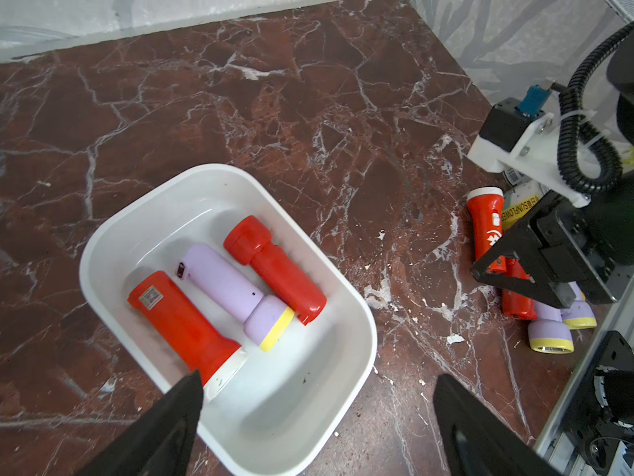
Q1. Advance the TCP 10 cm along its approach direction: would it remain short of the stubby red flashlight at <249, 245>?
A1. Yes.

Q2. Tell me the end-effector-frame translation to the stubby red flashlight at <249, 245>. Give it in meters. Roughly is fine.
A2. The TCP reaches the stubby red flashlight at <249, 245> after a tool-frame translation of 0.07 m to the left, 0.04 m down and 0.18 m forward.

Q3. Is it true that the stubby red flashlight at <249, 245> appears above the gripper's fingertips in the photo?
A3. Yes.

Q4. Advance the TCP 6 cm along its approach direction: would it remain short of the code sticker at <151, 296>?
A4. Yes.

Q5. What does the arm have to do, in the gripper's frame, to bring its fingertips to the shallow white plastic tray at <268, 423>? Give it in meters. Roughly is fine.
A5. Move 0.05 m to the left, 0.18 m down and 0.09 m forward.

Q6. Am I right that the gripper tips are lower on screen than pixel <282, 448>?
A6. No.

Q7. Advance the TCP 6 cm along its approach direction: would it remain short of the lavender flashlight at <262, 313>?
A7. Yes.

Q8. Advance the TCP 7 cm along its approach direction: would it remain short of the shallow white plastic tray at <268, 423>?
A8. Yes.

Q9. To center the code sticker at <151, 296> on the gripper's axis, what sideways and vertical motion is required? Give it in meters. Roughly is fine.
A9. To line the gripper up with the code sticker at <151, 296> in its own frame, it should move 0.15 m to the left and 0.07 m down.

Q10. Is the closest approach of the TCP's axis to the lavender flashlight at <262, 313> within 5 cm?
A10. No.

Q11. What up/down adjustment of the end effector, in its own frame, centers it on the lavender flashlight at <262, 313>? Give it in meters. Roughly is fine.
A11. The up/down offset of the lavender flashlight at <262, 313> from the tool axis, in the end effector's frame, is 0.09 m down.

